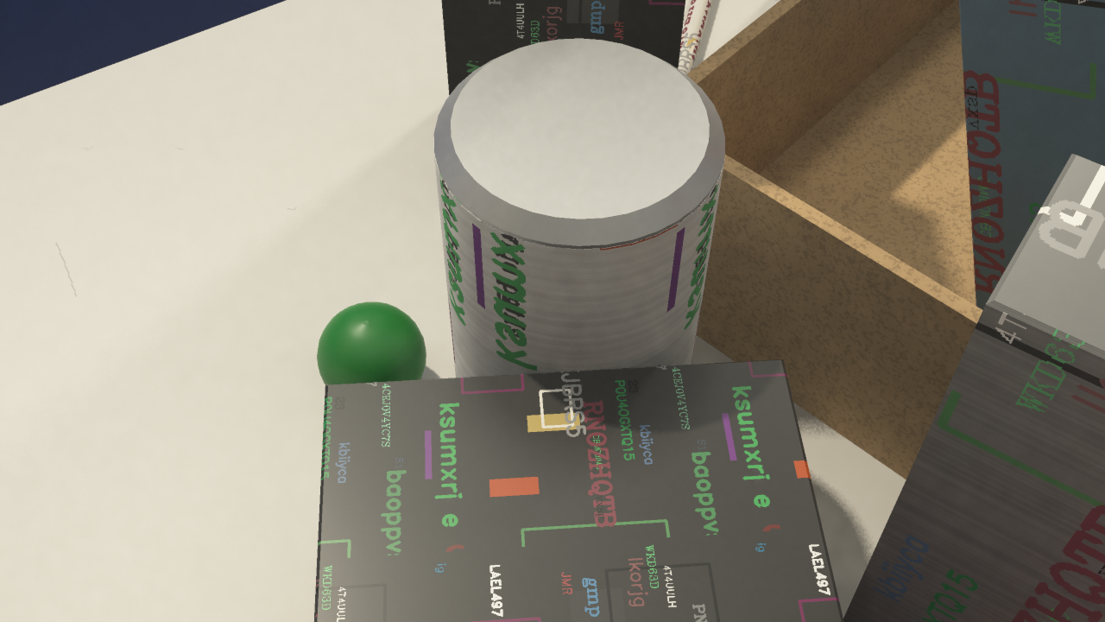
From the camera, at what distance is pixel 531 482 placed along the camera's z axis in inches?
10.86

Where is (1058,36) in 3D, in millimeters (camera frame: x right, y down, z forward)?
(122, -66, 298)

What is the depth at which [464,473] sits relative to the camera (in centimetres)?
27.7

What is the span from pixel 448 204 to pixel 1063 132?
0.520 ft

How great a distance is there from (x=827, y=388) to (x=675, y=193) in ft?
0.396

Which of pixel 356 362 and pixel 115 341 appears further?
pixel 115 341

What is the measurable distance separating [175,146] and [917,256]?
0.261m

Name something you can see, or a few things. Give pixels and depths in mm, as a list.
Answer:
- can (576, 209): 262 mm

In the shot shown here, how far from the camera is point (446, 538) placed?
0.267 metres

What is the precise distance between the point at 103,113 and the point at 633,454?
0.274 meters

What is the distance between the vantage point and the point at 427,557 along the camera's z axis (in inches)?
10.41

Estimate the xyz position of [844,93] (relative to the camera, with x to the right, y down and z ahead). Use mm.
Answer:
(107, -80, 455)

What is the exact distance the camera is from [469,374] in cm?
32.3

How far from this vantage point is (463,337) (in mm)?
313

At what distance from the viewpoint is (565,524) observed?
0.269 meters

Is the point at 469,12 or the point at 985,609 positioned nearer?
the point at 985,609

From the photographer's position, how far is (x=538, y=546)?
0.874 ft
